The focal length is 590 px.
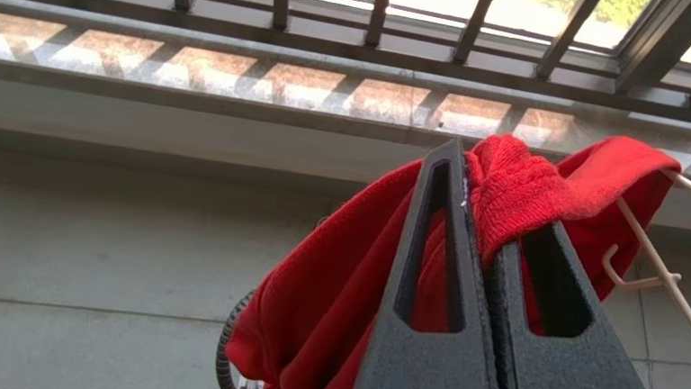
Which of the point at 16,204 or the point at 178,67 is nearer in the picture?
the point at 178,67

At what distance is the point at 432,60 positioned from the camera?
2.735ft

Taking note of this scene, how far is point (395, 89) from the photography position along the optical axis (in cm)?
87.0

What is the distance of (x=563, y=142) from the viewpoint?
0.869 metres

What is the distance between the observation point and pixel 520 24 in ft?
2.767

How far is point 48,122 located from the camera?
964mm

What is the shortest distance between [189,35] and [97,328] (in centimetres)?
46.8

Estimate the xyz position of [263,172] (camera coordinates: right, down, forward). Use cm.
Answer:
(-13.7, -3.8, 102.9)

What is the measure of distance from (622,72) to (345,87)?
0.430 meters

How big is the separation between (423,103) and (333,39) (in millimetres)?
161

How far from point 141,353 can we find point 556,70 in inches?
30.27

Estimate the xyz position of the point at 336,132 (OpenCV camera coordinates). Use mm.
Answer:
(-10, -91, 873)

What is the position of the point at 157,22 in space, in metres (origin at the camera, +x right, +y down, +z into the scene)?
(-0.252, -0.234, 0.828)

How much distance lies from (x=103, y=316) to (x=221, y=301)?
17.6 cm

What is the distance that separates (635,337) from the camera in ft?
3.397

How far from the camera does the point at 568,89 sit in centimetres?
84.4

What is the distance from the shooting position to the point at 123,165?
106.5 cm

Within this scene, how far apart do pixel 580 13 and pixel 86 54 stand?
0.665 m

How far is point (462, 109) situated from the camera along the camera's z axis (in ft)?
2.851

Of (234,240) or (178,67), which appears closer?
(178,67)
